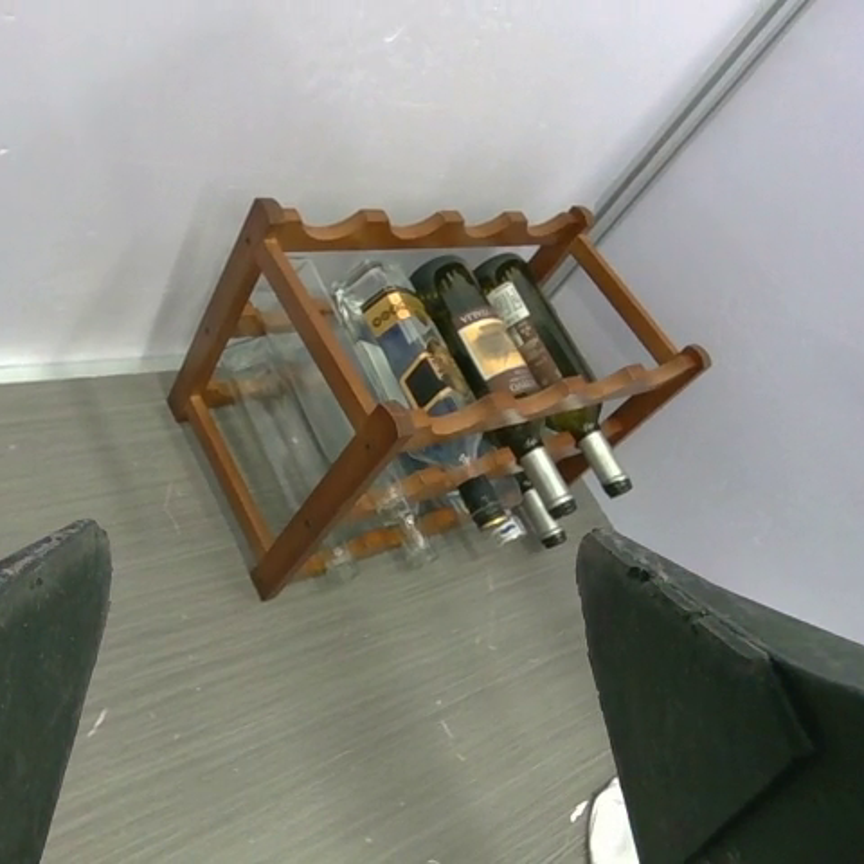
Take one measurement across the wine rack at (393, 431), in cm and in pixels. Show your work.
True size ~ 47.8 cm
Opposite edges: (195, 429), (596, 250)
Apparent size = sqrt((596 - 195)**2 + (429 - 250)**2) = 439 px
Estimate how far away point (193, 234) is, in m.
0.72
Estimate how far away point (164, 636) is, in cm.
65.0
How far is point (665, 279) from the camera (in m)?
0.94
